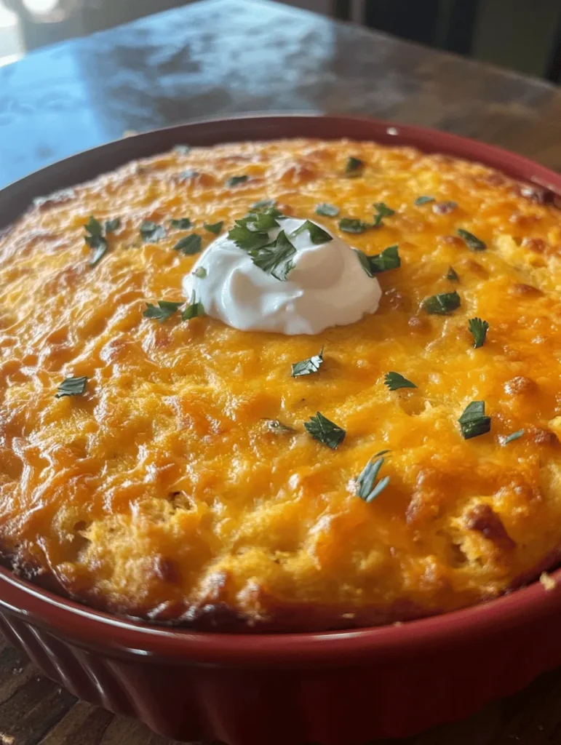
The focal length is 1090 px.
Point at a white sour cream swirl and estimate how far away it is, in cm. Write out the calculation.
Pixel: (290, 300)
Edges: (183, 283), (380, 289)
Apparent size = √((380 - 183)² + (289 - 283)²) = 197 px
Physical size ≈ 6.8 cm
Distance = focal length · physical size / apparent size = 1090 · 6.8 / 197 = 37.6 cm
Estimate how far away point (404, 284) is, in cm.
39.7
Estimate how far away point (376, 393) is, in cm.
35.4
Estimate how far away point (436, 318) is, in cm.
38.2
